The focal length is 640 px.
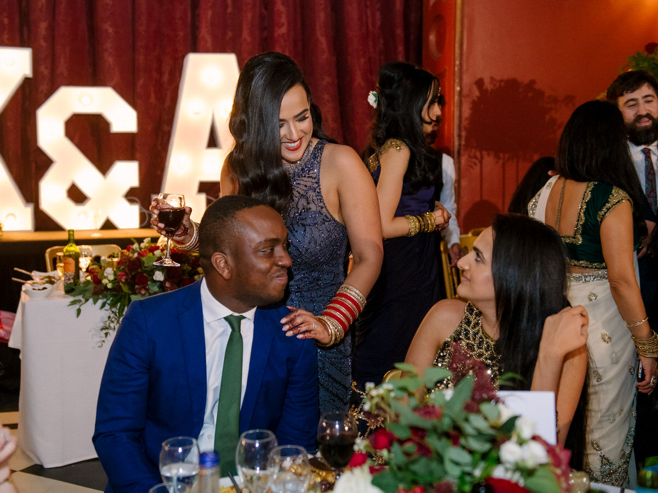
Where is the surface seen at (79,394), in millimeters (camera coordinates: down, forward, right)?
(747, 3216, -1261)

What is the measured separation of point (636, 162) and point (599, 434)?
1.77 m

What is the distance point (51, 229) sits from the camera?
5977mm

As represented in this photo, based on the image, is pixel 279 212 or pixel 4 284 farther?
pixel 4 284

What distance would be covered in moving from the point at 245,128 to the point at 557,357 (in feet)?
3.73

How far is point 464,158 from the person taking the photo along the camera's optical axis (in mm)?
5408

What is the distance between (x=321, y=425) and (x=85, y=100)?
17.6 feet

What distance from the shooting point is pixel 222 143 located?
6310 millimetres

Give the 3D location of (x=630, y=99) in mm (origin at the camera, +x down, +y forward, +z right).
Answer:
(-825, 3635, 1698)

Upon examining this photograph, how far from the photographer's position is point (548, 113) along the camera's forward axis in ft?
17.8

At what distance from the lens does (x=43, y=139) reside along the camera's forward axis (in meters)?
5.79

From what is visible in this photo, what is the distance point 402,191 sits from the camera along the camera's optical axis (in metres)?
3.04

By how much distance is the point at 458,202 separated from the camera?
17.9ft

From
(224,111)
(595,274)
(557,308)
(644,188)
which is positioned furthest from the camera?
(224,111)

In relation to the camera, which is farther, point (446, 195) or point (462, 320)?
point (446, 195)

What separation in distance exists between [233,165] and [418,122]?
116 cm

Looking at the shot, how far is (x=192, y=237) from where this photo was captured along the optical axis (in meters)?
2.15

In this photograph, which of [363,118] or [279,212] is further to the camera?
[363,118]

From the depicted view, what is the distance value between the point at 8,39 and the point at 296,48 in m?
2.63

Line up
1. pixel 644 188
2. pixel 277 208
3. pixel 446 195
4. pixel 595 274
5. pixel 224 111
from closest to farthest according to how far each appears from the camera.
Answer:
pixel 277 208 → pixel 595 274 → pixel 644 188 → pixel 446 195 → pixel 224 111

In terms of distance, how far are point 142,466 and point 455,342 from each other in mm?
947

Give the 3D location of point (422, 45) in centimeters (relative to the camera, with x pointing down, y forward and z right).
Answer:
(-202, 643, 93)

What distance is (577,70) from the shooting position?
5.41 metres
